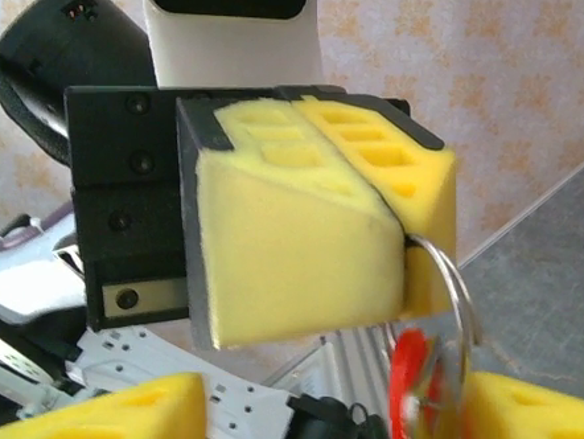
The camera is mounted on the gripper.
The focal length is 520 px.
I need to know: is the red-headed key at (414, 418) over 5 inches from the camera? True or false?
false
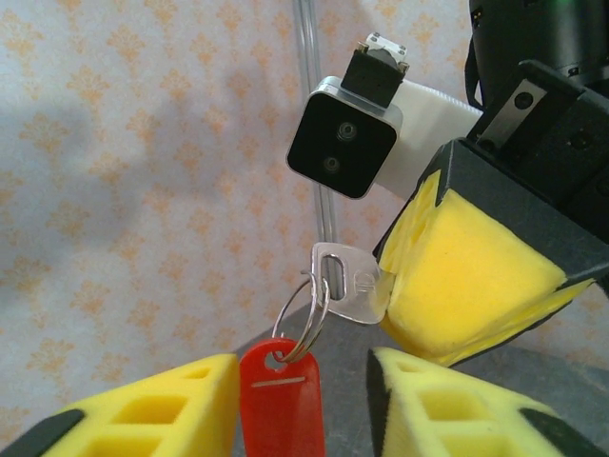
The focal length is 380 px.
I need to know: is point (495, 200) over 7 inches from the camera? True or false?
false
